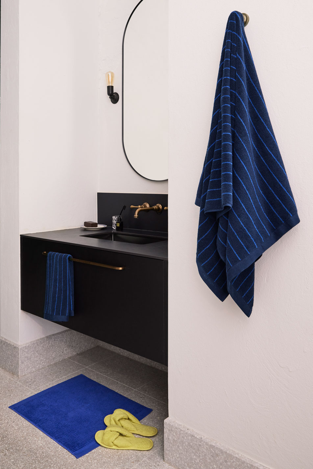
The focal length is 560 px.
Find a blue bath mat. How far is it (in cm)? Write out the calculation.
Location: (75, 411)
Edge pixels: (10, 408), (150, 408)
Apparent span = 150 − 10 = 140 px
Actual span ≈ 63.6 cm
Depth = focal length × actual span / apparent span = 560 × 63.6 / 140 = 254.4 cm
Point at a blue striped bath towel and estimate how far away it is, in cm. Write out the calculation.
Location: (240, 177)
Edge pixels: (240, 13), (245, 314)
Apparent span = √((245 − 240)² + (314 − 13)²) = 301 px
Actual span ≈ 100.7 cm
Depth = focal length × actual span / apparent span = 560 × 100.7 / 301 = 187.3 cm
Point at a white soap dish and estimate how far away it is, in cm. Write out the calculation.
Location: (94, 227)
Edge pixels: (81, 227), (107, 225)
Apparent span = √((107 − 81)² + (227 − 225)²) = 26 px
Actual span ≈ 14.5 cm
Depth = focal length × actual span / apparent span = 560 × 14.5 / 26 = 312.3 cm
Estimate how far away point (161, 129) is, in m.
2.816
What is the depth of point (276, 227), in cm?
185.5
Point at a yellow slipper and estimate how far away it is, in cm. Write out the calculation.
Location: (121, 439)
Edge pixels: (95, 434), (153, 445)
Apparent span = √((153 − 95)² + (445 − 434)²) = 59 px
Actual span ≈ 24.4 cm
Depth = focal length × actual span / apparent span = 560 × 24.4 / 59 = 231.6 cm
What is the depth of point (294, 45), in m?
1.839
